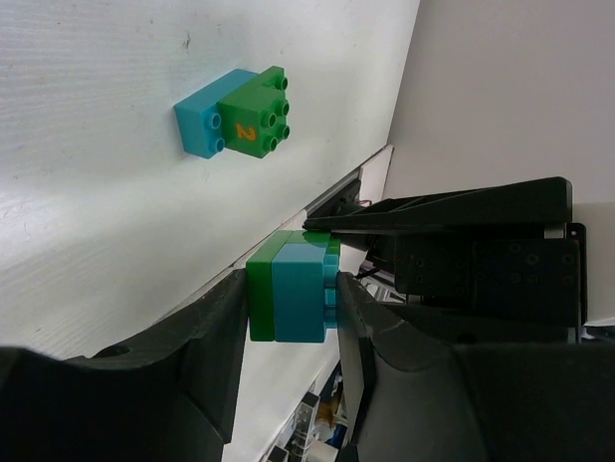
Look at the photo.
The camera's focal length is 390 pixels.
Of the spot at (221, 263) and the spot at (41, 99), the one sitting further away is the spot at (221, 263).
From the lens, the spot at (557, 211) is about 0.175 m away.
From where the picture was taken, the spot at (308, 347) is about 0.712 m away.
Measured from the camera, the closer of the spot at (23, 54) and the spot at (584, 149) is the spot at (23, 54).
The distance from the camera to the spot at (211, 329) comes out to 0.089 m.
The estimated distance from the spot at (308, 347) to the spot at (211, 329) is 0.653 m.
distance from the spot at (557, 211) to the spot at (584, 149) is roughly 0.605 m
